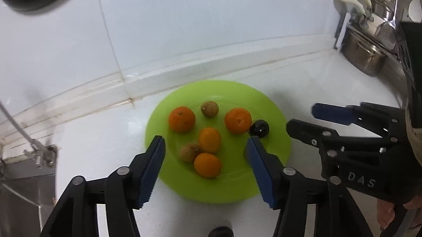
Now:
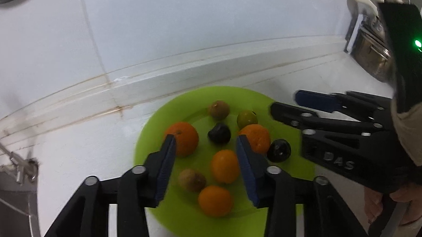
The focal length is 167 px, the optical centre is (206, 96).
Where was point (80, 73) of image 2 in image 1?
[98, 71]
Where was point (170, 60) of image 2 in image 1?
[172, 59]
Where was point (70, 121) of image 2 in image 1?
[87, 112]
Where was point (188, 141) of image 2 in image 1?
[186, 121]
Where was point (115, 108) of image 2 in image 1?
[128, 100]
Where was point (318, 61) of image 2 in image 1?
[306, 58]
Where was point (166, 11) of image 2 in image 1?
[169, 20]
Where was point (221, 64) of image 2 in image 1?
[215, 62]
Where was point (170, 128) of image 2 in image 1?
[173, 111]
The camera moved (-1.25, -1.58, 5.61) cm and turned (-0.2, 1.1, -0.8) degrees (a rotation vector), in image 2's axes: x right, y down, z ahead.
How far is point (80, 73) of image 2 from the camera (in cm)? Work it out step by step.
Same point in image 1: (98, 71)
Lens distortion: too large to triangulate
Depth ≈ 19.5 cm
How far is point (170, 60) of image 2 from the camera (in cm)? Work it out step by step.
Same point in image 1: (172, 59)
Lens distortion: small
Corrected for the turn = (172, 59) rotated by (0.2, -1.1, 0.8) degrees = (169, 58)
Shift in y = 58 − 60 = -2 px, too small to triangulate
Depth ≈ 24.8 cm
